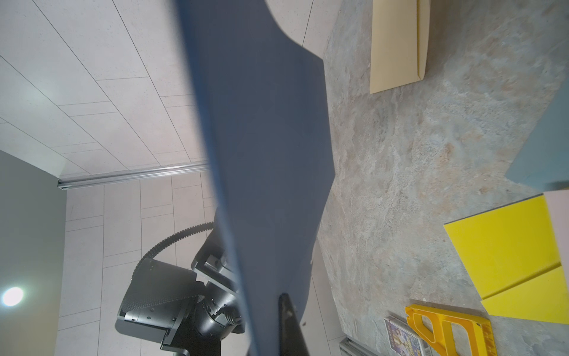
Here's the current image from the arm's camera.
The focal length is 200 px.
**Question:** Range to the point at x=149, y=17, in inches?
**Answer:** 15.6

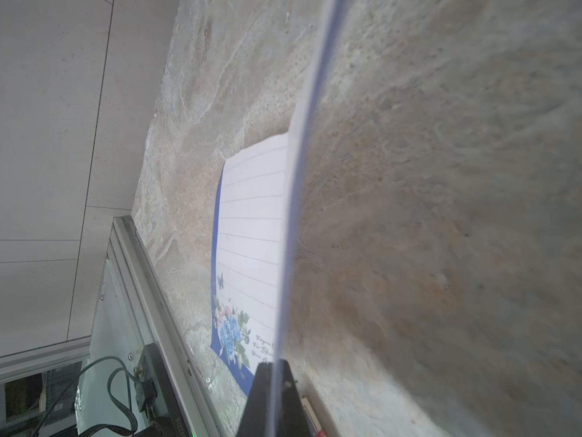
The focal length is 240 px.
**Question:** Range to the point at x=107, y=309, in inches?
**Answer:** 14.5

